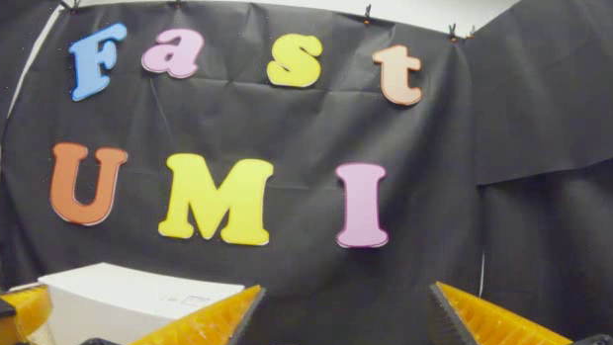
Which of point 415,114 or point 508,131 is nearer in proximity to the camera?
point 508,131

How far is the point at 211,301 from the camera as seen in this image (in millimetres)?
605

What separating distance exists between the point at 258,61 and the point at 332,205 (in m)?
0.661

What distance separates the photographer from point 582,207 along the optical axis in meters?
0.582

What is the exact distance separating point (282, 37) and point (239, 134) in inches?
19.45

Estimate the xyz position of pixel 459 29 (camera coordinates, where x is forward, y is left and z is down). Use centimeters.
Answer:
(124.4, -71.6, -77.9)

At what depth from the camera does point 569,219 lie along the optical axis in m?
0.616

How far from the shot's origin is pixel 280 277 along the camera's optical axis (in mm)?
948

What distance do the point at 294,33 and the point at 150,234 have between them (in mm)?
1007

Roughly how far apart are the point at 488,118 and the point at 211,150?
98.9 cm

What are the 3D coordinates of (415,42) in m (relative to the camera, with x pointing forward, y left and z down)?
(1.200, -0.461, -0.638)

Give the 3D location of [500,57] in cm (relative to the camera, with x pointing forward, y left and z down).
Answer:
(95.7, -72.2, -49.0)

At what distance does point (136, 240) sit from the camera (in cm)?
91.6

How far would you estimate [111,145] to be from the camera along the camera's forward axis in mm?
966

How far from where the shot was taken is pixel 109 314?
1.598ft

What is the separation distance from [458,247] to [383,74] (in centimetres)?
77.3

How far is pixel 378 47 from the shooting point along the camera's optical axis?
1179mm

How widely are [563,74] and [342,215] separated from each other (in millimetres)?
874

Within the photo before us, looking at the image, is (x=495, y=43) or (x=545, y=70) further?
(x=495, y=43)

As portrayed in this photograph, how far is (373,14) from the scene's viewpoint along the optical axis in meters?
1.255

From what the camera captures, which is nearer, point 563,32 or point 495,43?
point 563,32
